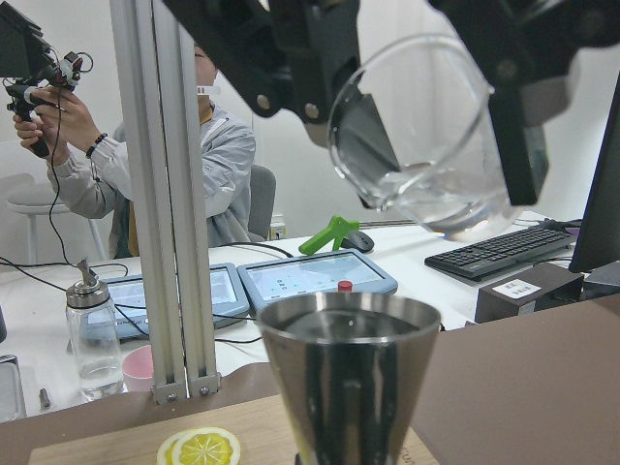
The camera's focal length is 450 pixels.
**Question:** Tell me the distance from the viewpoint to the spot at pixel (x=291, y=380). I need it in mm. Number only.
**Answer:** 105

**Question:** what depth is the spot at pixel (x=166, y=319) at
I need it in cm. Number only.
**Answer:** 44.5

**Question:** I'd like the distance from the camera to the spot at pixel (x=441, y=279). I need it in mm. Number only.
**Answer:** 1018

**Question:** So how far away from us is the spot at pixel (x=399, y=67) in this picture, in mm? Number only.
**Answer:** 166

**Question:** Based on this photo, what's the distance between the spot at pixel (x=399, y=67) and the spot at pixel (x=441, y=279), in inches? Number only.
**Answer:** 35.7

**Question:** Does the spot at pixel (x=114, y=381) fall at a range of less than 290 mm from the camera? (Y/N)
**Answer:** N

